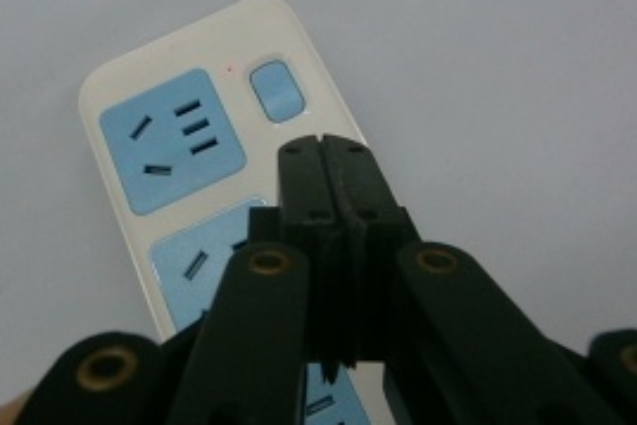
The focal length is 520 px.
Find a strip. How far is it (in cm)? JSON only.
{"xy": [179, 143], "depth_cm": 14.4}
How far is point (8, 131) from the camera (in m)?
0.185
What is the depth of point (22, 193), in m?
0.177
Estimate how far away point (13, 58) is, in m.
0.194
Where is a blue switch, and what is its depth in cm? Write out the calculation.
Location: (276, 91)
Endpoints: (264, 65), (290, 116)
Span in the image = sqrt((290 - 264)^2 + (116 - 65)^2) = 57 px
Physical span ≈ 1.7 cm
Distance from the camera = focal length * physical span / span in the image = 520 * 1.7 / 57 = 15.5 cm
